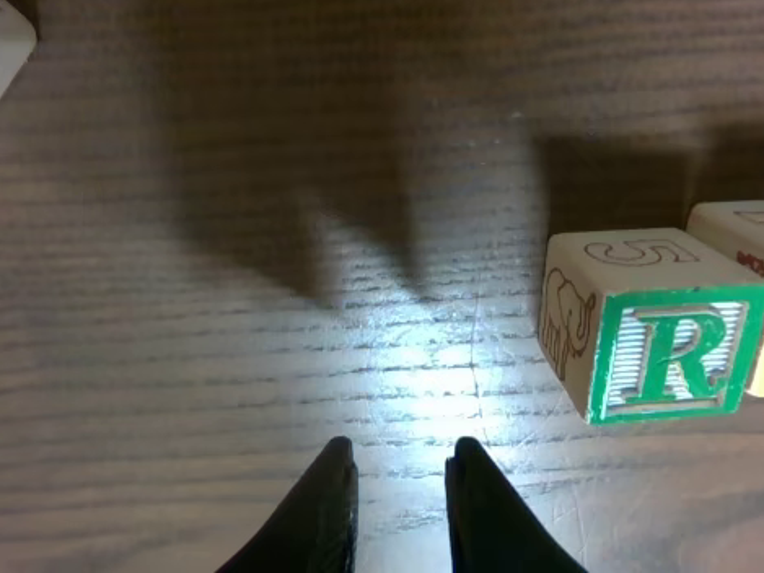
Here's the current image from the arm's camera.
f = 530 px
How wide is the green-edged block at (678, 337), for grasping purposes? Use a full sentence.
The green-edged block at (678, 337) measures 0.029 m across.
Camera-to-green-edged block at (678, 337) range? Use a full sentence.
Along the camera's viewing axis, the green-edged block at (678, 337) is 0.092 m out.
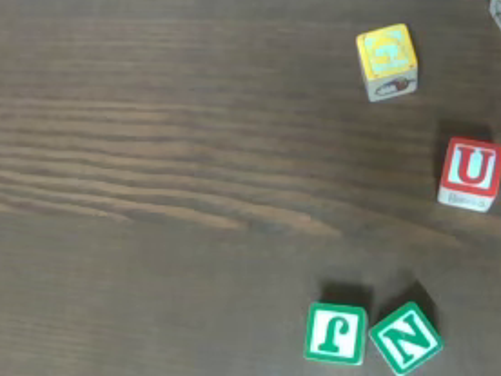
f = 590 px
How wide is the yellow block at (385, 44), for grasping purposes? Use a full sentence.
The yellow block at (385, 44) measures 0.029 m across.
Camera-to-yellow block at (385, 44) range? Use a full sentence.
Along the camera's viewing axis, the yellow block at (385, 44) is 0.344 m out.
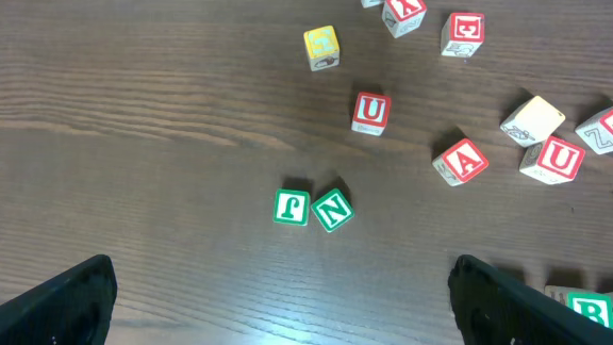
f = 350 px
Camera-to-green-edged block at (332, 208) range? Use a full sentence.
Along the camera's viewing axis, the green-edged block at (332, 208) is 0.309 m out.
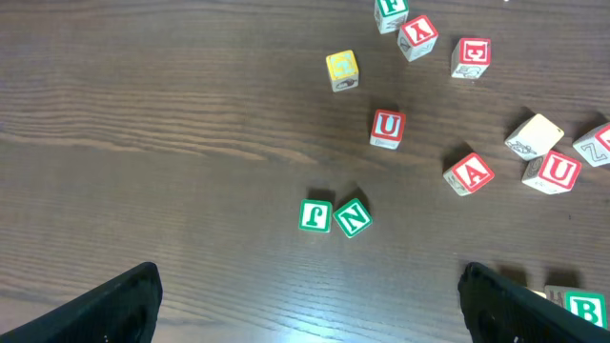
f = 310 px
Camera-to-yellow block at (341, 65) range? Use a full sentence.
Along the camera's viewing axis, the yellow block at (341, 65) is 0.336 m out.
